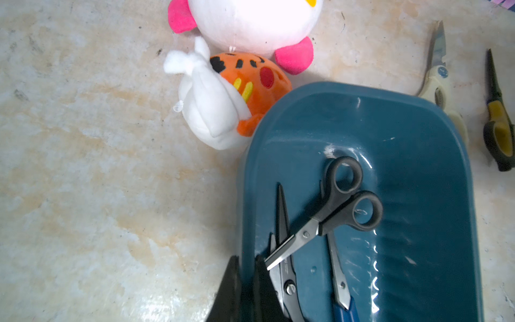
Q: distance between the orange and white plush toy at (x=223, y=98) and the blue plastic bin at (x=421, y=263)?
18.8 centimeters
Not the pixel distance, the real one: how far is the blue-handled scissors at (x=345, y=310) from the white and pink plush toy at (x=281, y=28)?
22.3 centimeters
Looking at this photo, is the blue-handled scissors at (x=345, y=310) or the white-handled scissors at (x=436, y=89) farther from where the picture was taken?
The white-handled scissors
